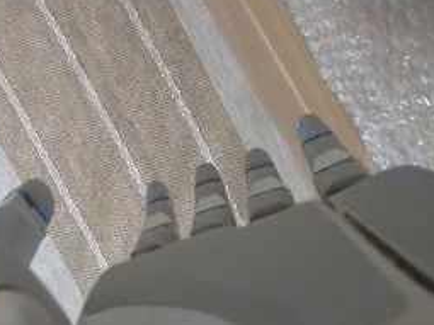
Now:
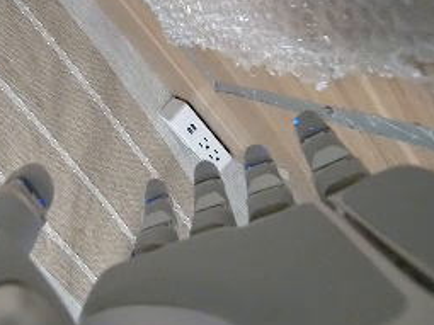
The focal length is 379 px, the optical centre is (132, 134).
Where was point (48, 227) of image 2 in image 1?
hidden
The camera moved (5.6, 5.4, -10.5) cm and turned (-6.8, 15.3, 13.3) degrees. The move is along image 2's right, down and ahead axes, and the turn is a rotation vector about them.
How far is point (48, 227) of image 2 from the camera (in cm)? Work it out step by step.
Match in image 1: hidden, so can't triangulate
Depth ≈ 72.7 cm
